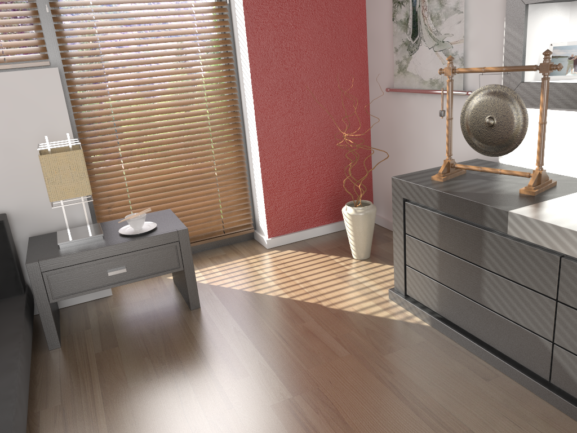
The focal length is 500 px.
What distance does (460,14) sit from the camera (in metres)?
2.37

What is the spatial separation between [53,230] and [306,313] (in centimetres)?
135

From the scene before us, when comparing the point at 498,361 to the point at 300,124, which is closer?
the point at 498,361

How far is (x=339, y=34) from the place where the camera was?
304 cm

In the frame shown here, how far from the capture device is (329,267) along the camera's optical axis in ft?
9.27

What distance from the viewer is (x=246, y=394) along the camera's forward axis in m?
1.82

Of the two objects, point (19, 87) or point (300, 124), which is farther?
point (300, 124)

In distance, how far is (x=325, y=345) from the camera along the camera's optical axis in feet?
6.82

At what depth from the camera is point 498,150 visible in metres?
1.93

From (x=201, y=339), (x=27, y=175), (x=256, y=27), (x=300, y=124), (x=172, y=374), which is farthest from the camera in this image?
(x=300, y=124)

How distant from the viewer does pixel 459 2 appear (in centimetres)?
237

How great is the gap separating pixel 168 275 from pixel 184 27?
1.41 meters

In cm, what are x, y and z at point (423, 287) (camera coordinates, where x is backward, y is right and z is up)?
(-218, 59, -31)

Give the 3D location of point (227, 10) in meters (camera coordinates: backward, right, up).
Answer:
(-2.90, -0.35, 1.20)

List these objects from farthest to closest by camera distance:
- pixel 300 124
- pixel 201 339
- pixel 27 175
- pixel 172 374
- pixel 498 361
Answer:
pixel 300 124 → pixel 27 175 → pixel 201 339 → pixel 172 374 → pixel 498 361

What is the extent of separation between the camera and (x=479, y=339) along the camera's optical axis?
1.94m

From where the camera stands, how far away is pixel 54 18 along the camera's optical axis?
8.39 ft

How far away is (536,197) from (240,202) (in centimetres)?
189

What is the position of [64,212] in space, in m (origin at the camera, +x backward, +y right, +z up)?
(-2.34, -1.05, 0.02)

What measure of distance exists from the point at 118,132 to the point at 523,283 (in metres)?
2.19

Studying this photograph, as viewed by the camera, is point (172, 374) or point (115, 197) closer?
point (172, 374)

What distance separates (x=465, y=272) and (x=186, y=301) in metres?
1.37

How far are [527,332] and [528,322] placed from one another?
42mm
